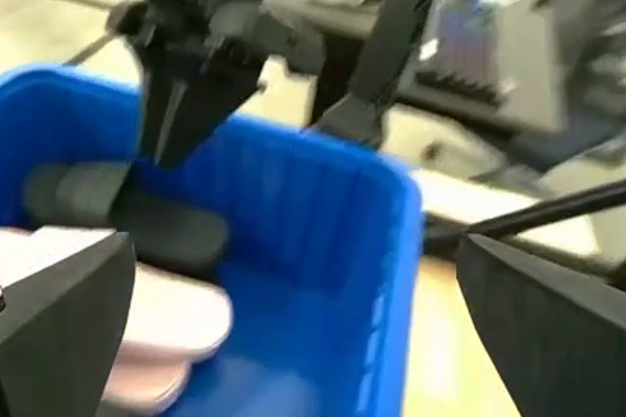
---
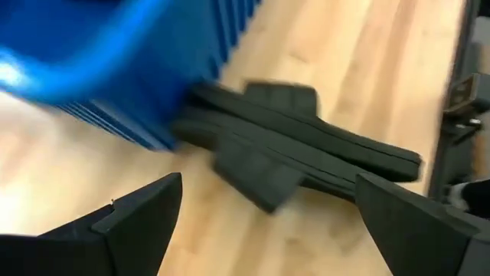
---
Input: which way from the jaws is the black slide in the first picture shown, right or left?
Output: Left.
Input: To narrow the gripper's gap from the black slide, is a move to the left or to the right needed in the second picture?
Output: Right.
